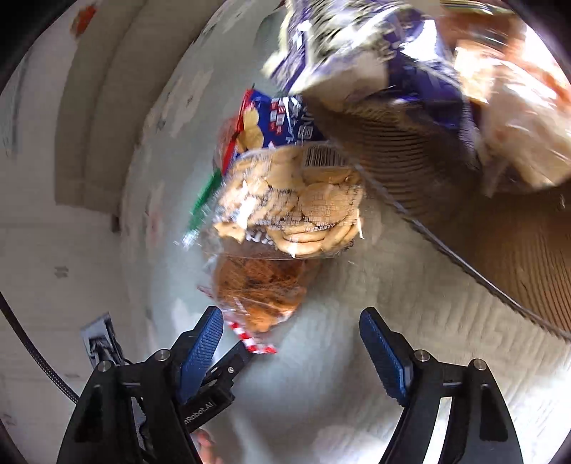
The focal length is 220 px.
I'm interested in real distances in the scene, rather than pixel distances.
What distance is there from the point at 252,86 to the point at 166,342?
0.472 meters

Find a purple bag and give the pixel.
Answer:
(357, 54)

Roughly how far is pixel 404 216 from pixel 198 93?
0.464 m

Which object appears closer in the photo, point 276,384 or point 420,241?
point 420,241

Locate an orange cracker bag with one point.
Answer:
[257,286]

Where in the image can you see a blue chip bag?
(275, 121)

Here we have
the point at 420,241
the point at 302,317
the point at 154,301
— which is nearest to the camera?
the point at 420,241

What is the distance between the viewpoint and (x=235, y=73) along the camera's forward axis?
0.254 m

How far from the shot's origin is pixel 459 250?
0.286 feet

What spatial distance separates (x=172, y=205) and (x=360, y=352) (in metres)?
0.372

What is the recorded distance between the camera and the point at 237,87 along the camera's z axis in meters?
0.243

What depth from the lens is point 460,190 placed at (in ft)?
0.279

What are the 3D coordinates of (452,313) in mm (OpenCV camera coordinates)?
(87, 34, 87)

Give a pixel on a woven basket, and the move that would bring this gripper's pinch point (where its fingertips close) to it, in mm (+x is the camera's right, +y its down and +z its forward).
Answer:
(464, 214), offset (90, -54, -45)

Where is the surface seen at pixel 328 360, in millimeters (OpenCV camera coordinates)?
(30, 78, 136)

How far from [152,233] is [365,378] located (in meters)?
0.513

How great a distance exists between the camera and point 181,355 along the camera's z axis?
6.9 centimetres

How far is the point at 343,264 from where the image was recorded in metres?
0.135

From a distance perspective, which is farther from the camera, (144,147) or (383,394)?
(144,147)

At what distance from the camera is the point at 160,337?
1.342 ft

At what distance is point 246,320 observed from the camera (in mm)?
164
